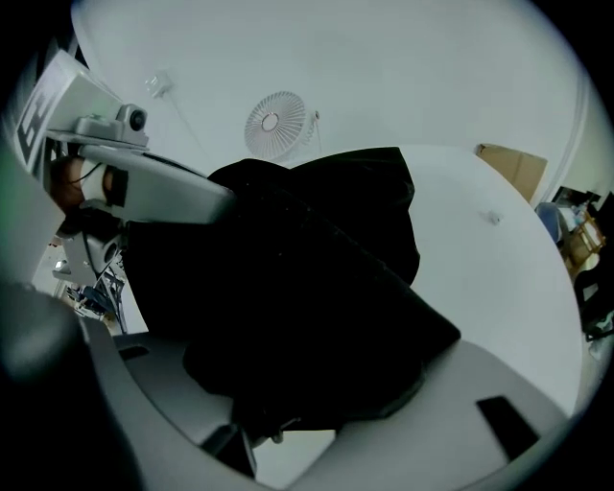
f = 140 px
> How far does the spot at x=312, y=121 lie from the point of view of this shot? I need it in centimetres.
21.0
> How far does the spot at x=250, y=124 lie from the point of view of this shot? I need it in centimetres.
24.1
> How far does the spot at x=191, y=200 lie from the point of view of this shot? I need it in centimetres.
7.0
